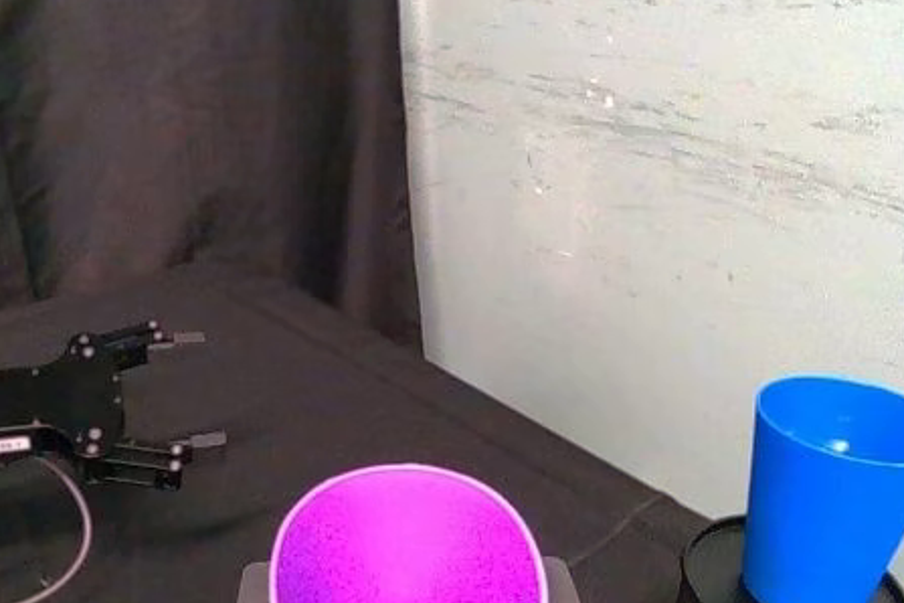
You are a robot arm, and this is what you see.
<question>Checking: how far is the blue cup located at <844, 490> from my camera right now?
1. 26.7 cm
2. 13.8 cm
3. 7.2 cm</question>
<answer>1.</answer>
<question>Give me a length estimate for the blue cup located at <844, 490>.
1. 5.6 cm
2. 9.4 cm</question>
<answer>2.</answer>
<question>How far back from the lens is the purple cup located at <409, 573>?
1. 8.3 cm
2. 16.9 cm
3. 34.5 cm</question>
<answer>2.</answer>
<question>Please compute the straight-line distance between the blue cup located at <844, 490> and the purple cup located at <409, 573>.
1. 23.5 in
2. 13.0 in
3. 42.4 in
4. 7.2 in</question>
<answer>4.</answer>
